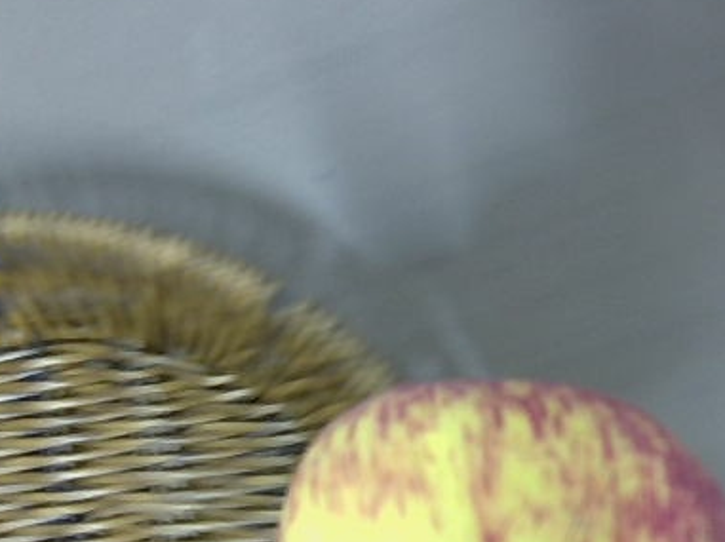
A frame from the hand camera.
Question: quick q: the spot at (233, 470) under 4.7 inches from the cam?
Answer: No

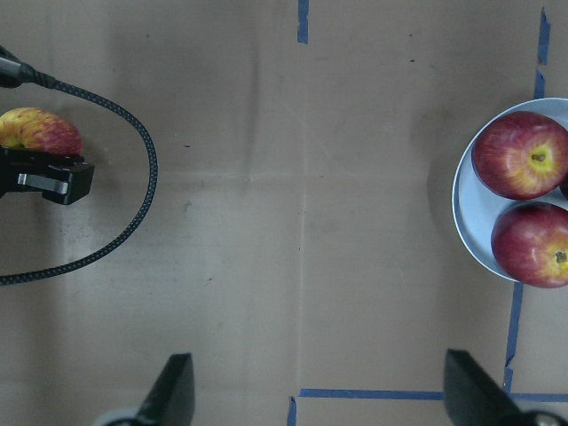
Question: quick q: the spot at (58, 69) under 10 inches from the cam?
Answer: No

